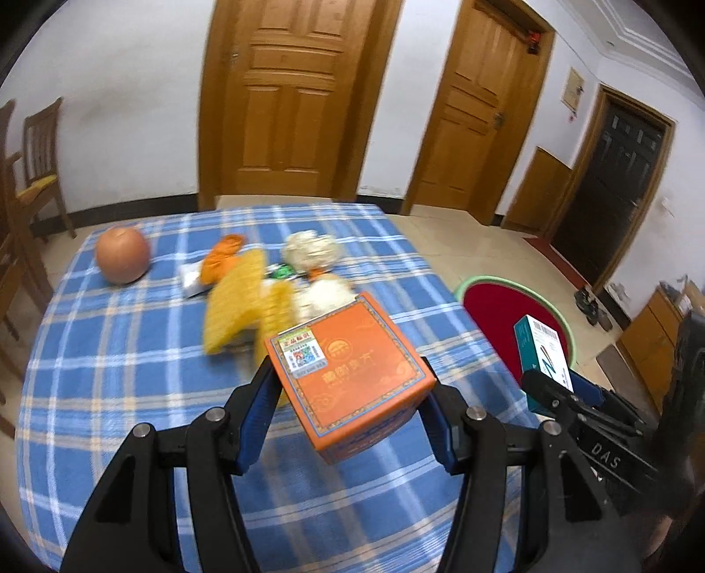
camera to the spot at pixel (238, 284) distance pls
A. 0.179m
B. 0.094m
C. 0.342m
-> A
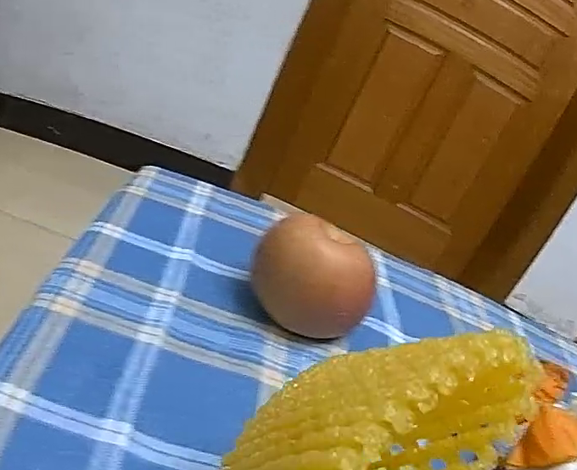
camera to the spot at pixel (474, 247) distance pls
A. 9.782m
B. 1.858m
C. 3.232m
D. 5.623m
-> B
